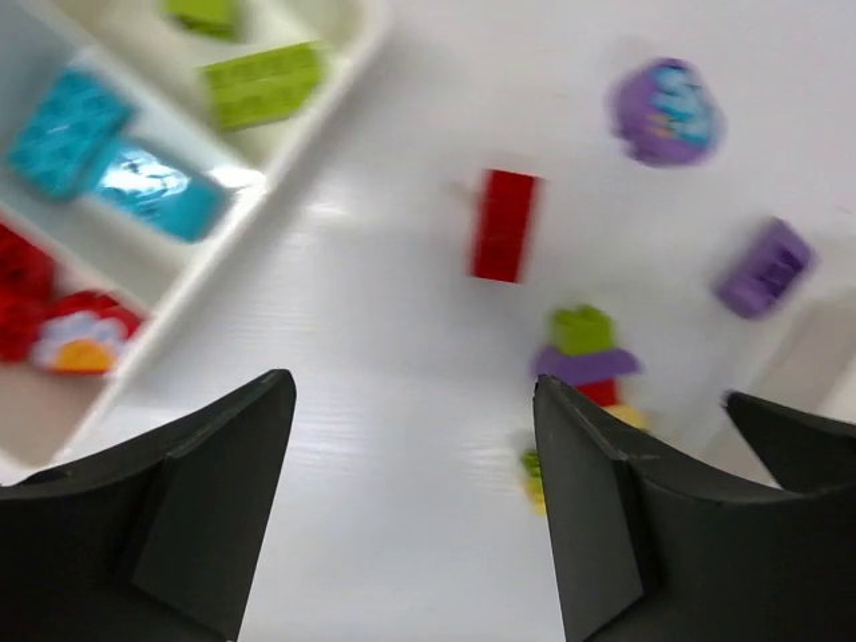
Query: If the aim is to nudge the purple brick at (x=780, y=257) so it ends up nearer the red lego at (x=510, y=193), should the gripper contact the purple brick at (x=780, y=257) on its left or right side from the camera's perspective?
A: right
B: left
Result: A
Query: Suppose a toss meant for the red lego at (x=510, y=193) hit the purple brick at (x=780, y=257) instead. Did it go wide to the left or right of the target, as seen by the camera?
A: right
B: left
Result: A
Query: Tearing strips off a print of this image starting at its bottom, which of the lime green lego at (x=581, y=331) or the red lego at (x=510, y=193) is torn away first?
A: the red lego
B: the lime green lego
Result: B
